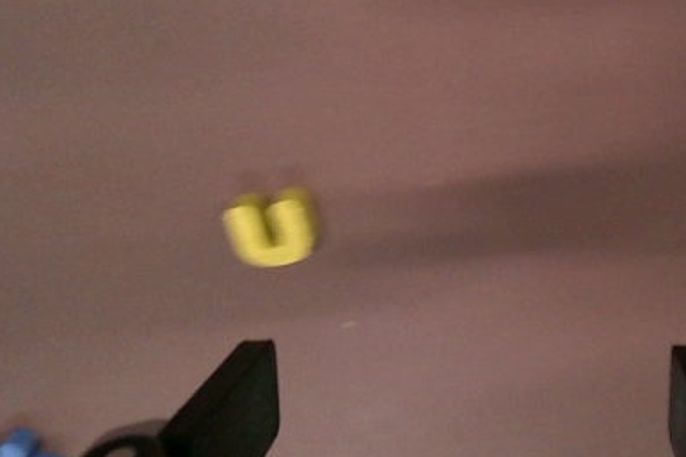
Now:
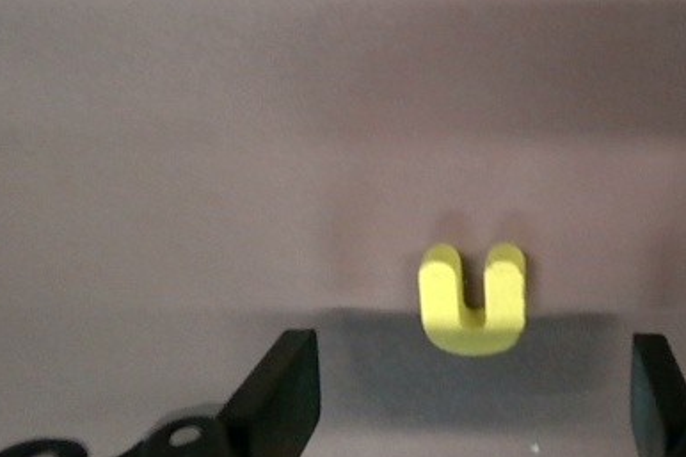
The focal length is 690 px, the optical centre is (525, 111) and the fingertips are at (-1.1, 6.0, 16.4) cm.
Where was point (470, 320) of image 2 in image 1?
[271, 243]
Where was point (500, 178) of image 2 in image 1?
[275, 144]
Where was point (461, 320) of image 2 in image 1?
[264, 244]
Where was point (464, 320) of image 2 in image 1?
[267, 244]
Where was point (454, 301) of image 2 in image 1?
[256, 231]
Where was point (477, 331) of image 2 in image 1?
[276, 250]
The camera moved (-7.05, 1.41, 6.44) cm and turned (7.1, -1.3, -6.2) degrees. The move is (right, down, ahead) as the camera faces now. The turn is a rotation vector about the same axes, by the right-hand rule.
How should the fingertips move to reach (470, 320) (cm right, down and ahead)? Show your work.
In image 1: (271, 243)
Lens distortion: small
Without the rotation = (271, 243) rotated by (-7.1, 1.3, 6.2) degrees = (264, 304)
Disparity in x = 264 - 470 = -206 px
Pixels from centre = 264 - 525 = -261 px
Depth = (focal length * move right - pixels from centre * move ahead) / disparity = (690 * (-7.05) - (-261) * 6.44) / (-206) = (-4864.5 - (-1680.84)) / (-206) = -3183.66 / (-206) = 15.5 cm
Right of the camera = (x - centre x) * depth / focal length = (470 - 525) * 15.5 / 690 = -1.2 cm
Down from the camera = (y - centre y) * depth / focal length = (320 - 111) * 15.5 / 690 = 4.7 cm
Offset = (right, down, depth) - fingertips = (-1.2, 4.7, 15.5) - (-1.1, 6.0, 16.4) = (-0.1, -1.3, -0.9) cm
Between the fingers? maybe
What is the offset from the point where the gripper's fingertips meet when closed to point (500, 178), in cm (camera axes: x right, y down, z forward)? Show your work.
In image 1: (275, 144)
Lens distortion: small
Without the rotation = (275, 144) rotated by (-7.1, 1.3, 6.2) degrees = (283, 203)
Disparity in x = 283 - 500 = -217 px
Pixels from centre = 283 - 525 = -242 px
Depth = (focal length * move right - pixels from centre * move ahead) / disparity = (690 * (-7.05) - (-242) * 6.44) / (-217) = (-4864.5 - (-1558.48)) / (-217) = -3306.02 / (-217) = 15.2 cm
Right of the camera = (x - centre x) * depth / focal length = (500 - 525) * 15.2 / 690 = -0.6 cm
Down from the camera = (y - centre y) * depth / focal length = (178 - 111) * 15.2 / 690 = 1.5 cm
Offset = (right, down, depth) - fingertips = (-0.6, 1.5, 15.2) - (-1.1, 6.0, 16.4) = (0.5, -4.5, -1.2) cm
Between the fingers? no
